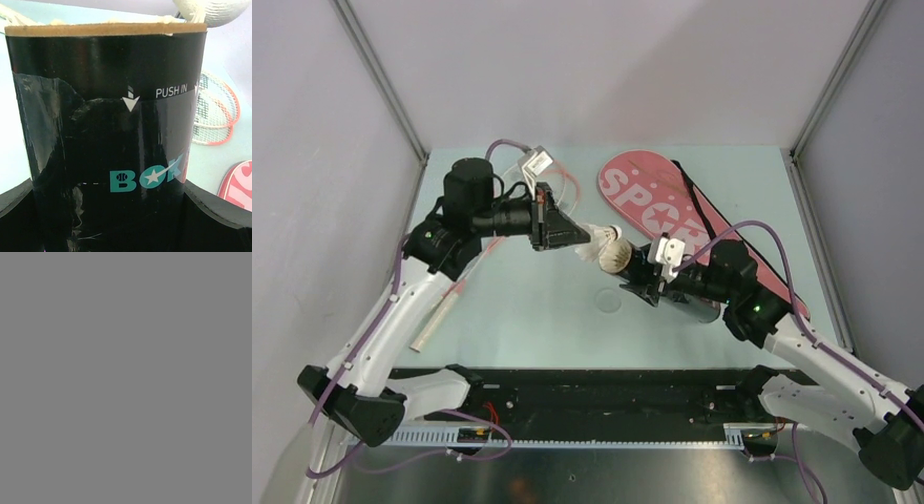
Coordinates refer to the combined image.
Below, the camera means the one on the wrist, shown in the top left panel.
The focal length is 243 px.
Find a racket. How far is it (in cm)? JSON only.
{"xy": [215, 116], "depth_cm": 59.5}
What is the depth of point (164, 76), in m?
0.063
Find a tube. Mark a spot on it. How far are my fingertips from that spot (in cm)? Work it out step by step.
Where the fingertips would meet: at (107, 172), depth ≈ 14.9 cm
Tube: at (106, 125), depth ≈ 6.5 cm
Ahead = object depth − fingertip depth = 6.5 − 14.9 = -8.4 cm
Right of the fingertips ≈ 0.1 cm
Down from the fingertips ≈ -2.2 cm
Distance = √(ahead² + right² + down²) = √((-8.4)² + 0.1² + (-2.2)²) = 8.7 cm
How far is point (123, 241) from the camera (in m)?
0.083
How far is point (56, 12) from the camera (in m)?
0.628
